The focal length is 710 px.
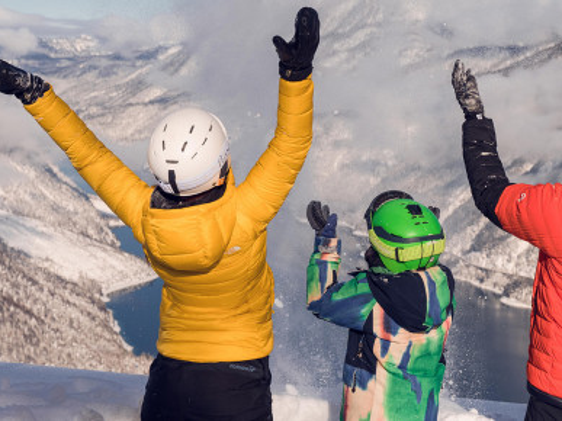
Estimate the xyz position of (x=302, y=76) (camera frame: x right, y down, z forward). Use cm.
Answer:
(14, -87, 458)

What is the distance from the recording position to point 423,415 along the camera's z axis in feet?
18.9

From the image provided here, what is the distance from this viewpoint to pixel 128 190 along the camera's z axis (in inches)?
186

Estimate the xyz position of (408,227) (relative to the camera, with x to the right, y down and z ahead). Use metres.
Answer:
(0.96, 0.13, 5.25)

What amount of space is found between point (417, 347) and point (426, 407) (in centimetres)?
60

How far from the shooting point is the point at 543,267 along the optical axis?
503 cm

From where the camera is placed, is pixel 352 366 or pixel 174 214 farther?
pixel 352 366

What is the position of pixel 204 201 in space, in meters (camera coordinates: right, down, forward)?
(-0.49, -0.06, 4.60)

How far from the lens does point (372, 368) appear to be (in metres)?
5.65

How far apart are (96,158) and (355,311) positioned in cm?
220

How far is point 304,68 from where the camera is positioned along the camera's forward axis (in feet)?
15.0

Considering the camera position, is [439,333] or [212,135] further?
[439,333]

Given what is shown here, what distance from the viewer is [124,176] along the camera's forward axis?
15.8ft

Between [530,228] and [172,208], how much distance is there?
2407 millimetres

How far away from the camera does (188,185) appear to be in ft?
14.7

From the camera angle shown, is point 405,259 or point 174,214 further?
point 405,259

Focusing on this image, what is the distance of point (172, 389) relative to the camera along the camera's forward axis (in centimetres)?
513

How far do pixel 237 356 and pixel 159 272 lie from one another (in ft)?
2.70

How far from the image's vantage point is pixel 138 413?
8.53m

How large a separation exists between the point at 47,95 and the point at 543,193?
3.36m

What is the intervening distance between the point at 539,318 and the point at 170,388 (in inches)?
108
